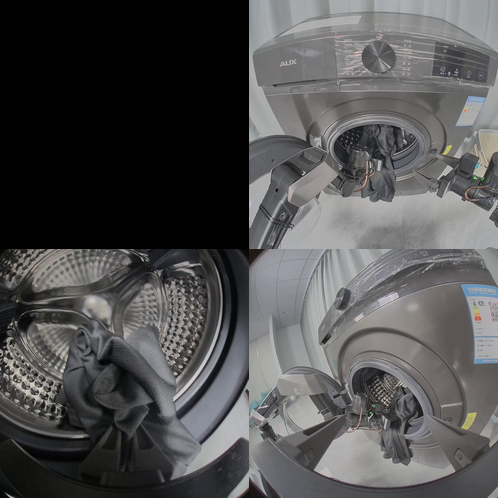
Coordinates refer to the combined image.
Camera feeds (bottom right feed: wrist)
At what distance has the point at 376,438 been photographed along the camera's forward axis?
0.453m

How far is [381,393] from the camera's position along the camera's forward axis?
60.1cm

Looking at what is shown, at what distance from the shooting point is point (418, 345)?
116 mm

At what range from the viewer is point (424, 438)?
0.193 m

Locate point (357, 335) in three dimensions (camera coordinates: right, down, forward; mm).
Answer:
(-40, -93, 195)

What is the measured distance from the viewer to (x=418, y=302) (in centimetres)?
8.5

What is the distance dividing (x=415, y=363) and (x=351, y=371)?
0.215 metres

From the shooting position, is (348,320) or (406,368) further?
(348,320)

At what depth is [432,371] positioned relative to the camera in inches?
4.75

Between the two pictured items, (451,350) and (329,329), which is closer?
(451,350)

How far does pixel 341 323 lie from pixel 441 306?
22.8 cm

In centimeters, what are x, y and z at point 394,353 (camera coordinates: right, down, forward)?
(4.0, -3.9, 15.8)

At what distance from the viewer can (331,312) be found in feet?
0.727

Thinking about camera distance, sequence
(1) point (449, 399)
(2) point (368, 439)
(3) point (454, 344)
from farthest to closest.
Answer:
(2) point (368, 439) → (1) point (449, 399) → (3) point (454, 344)

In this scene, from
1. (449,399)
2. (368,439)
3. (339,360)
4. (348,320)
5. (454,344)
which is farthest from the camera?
(368,439)

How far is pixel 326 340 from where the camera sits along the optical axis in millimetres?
320

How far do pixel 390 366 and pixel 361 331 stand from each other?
0.341 feet

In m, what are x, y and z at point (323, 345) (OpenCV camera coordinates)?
(-0.245, -0.132, 0.368)

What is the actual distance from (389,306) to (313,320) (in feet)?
6.769

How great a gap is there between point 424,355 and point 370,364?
0.410ft

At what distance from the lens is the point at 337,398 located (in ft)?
1.178

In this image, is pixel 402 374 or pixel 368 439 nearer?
pixel 402 374

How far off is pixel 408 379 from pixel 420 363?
0.042 metres
